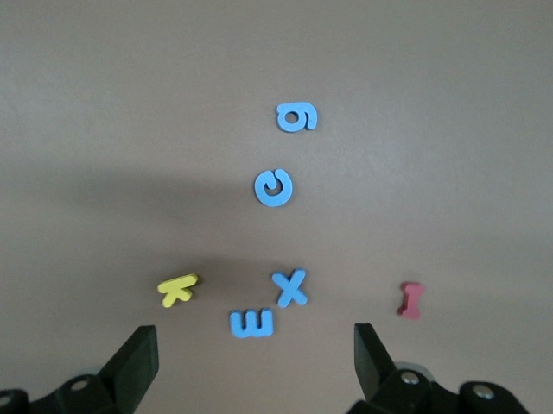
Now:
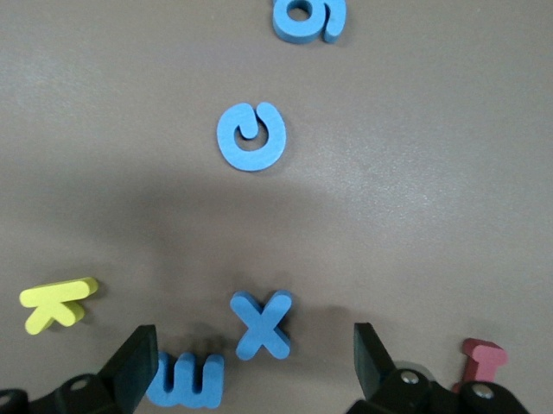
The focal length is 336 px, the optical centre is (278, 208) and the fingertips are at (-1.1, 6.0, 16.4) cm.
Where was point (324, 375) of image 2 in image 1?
[328, 310]
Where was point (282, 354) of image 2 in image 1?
[303, 302]
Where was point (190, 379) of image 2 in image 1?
[255, 321]
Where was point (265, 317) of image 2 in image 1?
[292, 283]
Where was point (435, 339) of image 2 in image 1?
[385, 284]
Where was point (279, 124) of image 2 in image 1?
[288, 180]
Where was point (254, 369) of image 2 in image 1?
[289, 311]
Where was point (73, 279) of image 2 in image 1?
[183, 275]
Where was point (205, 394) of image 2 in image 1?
[264, 328]
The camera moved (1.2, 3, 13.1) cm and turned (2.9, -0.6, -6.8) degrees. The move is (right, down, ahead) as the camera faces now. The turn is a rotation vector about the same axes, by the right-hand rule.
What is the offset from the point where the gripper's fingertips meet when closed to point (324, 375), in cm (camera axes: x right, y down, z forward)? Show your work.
Same point in image 1: (328, 310)
Lens distortion: small
With the camera's turn undone = (328, 310) rotated by (-2.9, 0.6, 6.8) degrees = (319, 335)
Disparity in y = 335 - 375 = -40 px
Pixels from centre = 335 - 208 = 127 px
Depth = (focal length * move down - pixels from centre * move ahead) / disparity = (336 * 3 - 127 * 13.1) / (-40) = (1008 - 1663.7) / (-40) = -655.7 / (-40) = 16.4 cm
Right of the camera: about 2.3 cm
Down from the camera: about 8.3 cm
Offset = (right, down, depth) - fingertips = (2.3, 8.3, 16.4) - (-1.1, 6.0, 16.4) = (3.4, 2.3, 0.0) cm
Would the fingertips close on that exact spot? no
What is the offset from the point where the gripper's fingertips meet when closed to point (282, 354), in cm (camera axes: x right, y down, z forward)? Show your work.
Same point in image 1: (303, 302)
Lens distortion: small
With the camera's turn undone = (303, 302) rotated by (-2.9, 0.6, 6.8) degrees = (294, 323)
Disparity in y = 323 - 354 = -31 px
Pixels from centre = 323 - 208 = 115 px
Depth = (focal length * move down - pixels from centre * move ahead) / disparity = (336 * 3 - 115 * 13.1) / (-31) = (1008 - 1506.5) / (-31) = -498.5 / (-31) = 16.1 cm
Right of the camera = (x - centre x) * depth / focal length = (282 - 278) * 16.1 / 336 = 0.2 cm
Down from the camera = (y - centre y) * depth / focal length = (354 - 208) * 16.1 / 336 = 7.0 cm
Offset = (right, down, depth) - fingertips = (0.2, 7.0, 16.1) - (-1.1, 6.0, 16.4) = (1.3, 1.0, -0.3) cm
Would the fingertips close on that exact spot? maybe
